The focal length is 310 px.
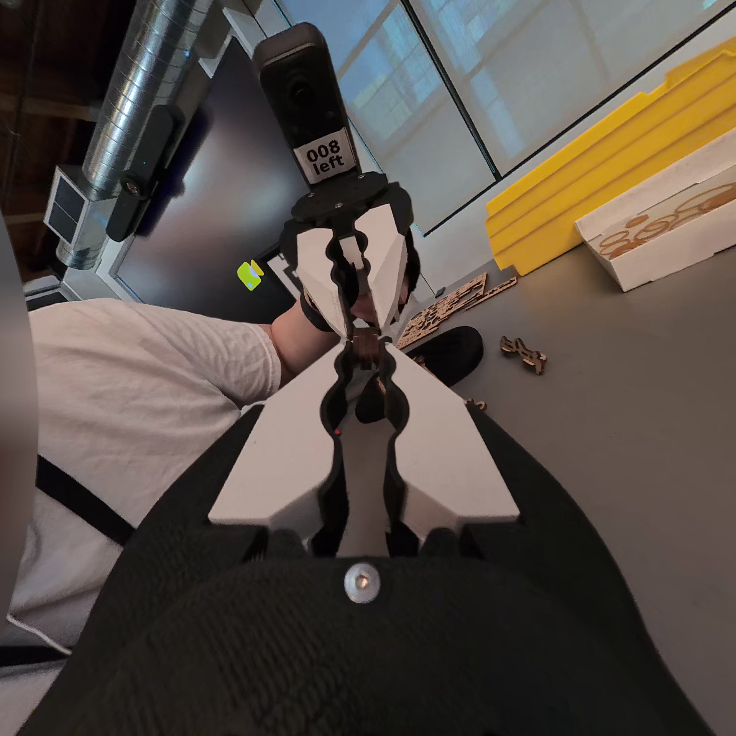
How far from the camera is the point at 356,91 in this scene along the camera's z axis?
7.970 ft

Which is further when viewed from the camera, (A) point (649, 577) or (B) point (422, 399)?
(A) point (649, 577)

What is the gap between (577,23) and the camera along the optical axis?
1.917 meters

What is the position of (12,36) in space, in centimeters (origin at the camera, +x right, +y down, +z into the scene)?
(-222.5, -207.6, 193.4)

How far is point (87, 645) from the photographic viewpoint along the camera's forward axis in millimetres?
47

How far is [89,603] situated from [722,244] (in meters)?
0.552

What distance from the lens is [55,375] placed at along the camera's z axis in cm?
28.1

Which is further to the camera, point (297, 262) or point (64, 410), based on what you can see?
point (64, 410)

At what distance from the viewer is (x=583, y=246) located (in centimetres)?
41.3

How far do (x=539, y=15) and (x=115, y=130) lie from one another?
3.043 meters

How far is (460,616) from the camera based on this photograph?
0.047 meters

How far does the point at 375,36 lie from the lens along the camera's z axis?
223.5 cm

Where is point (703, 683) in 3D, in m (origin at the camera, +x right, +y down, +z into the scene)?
(0.101, 0.095, 0.093)

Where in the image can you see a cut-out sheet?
(446, 303)

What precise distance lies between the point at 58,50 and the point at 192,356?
139.17 inches

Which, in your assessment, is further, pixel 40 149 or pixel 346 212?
pixel 40 149

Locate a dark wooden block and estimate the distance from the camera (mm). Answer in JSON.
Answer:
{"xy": [363, 347], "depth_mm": 140}

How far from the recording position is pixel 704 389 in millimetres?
163

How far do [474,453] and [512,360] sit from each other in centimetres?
25.2
